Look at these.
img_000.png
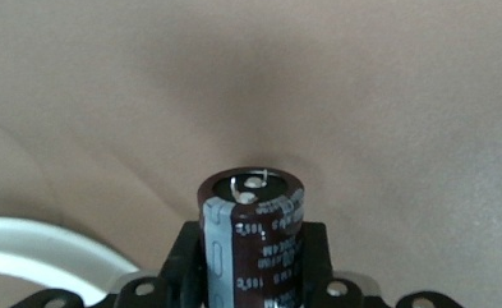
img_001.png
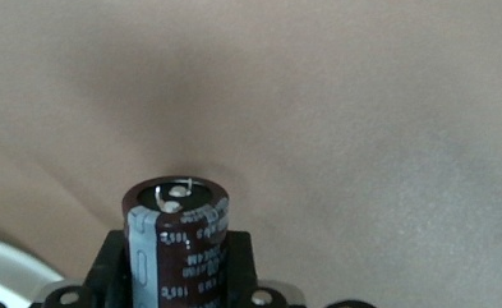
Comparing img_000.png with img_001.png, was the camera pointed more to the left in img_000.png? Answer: Yes.
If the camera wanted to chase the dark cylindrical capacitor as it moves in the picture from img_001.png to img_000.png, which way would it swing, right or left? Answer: Right.
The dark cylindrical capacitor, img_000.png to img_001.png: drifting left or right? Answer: Left.
